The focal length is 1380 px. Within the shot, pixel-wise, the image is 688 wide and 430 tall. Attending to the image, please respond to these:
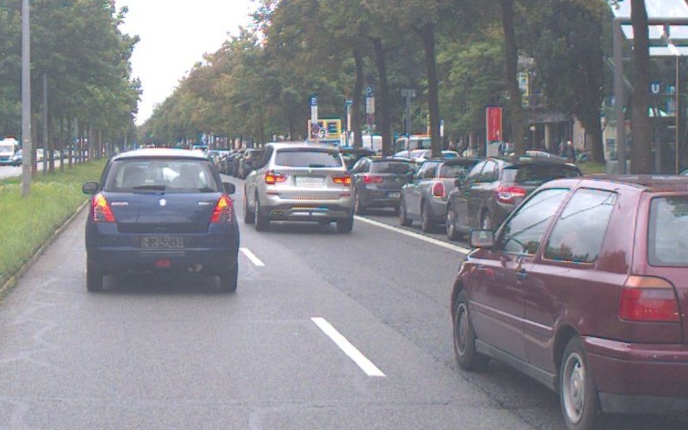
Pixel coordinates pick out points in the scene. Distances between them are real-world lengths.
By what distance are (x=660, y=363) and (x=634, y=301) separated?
47 cm

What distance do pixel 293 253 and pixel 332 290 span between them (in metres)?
5.20

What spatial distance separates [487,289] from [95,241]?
5.41 meters

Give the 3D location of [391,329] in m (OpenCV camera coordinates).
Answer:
(0.39, 0.93, 11.89)

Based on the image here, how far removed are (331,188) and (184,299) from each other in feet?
38.0

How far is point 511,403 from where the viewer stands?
29.0ft

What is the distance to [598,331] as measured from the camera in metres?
7.52

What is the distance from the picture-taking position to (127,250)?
45.4 feet

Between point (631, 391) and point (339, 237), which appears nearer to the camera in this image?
point (631, 391)

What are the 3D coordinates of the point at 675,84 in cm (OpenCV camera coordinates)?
(1127, -430, 4864)

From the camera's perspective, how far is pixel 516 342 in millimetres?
9021

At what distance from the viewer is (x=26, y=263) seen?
16158 millimetres

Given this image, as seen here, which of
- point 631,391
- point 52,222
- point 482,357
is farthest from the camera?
point 52,222

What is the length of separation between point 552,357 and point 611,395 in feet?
2.97

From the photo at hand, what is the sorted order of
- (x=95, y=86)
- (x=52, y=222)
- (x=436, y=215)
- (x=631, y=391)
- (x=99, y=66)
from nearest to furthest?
(x=631, y=391)
(x=52, y=222)
(x=436, y=215)
(x=99, y=66)
(x=95, y=86)

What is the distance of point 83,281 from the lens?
15.7 meters

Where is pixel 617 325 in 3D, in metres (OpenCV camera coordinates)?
(1.37, 0.53, 7.19)

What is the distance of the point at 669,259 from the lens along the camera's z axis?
6.87 metres

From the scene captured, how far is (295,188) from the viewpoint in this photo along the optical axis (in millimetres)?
25233

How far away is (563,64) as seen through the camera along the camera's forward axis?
3023 inches

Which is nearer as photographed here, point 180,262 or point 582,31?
point 180,262

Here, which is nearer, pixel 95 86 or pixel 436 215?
pixel 436 215

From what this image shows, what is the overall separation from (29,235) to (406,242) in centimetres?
712
